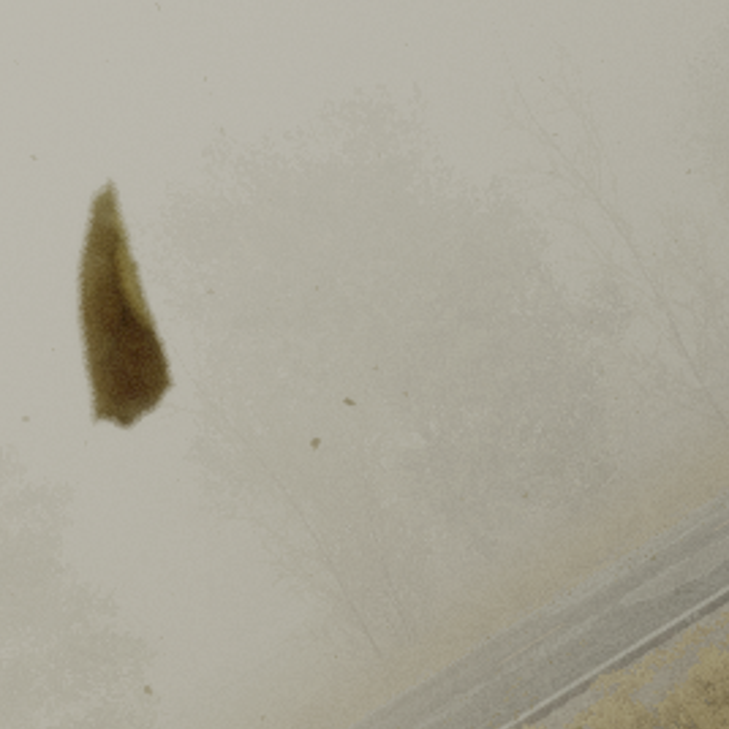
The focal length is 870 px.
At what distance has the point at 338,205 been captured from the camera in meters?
31.7

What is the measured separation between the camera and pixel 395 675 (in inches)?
876

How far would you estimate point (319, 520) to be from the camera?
2545 centimetres

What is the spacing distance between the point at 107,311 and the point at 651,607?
14.9 m

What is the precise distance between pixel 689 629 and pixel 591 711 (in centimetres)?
185

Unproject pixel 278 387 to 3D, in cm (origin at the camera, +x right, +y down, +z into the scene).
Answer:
(-255, 91, 2872)

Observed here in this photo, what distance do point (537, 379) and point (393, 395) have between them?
5.30 metres

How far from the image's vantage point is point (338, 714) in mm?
22159

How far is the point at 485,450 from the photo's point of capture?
97.9 ft

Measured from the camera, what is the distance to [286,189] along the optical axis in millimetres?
33709

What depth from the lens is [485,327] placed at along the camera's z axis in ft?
103

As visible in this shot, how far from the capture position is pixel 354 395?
26326 mm

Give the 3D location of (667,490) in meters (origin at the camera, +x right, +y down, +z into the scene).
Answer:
(8.77, 3.66, 23.82)

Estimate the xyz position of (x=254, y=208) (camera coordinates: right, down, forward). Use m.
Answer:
(-3.38, -4.94, 30.78)

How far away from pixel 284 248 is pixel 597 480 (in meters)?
13.6

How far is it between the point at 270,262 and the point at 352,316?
3.73m
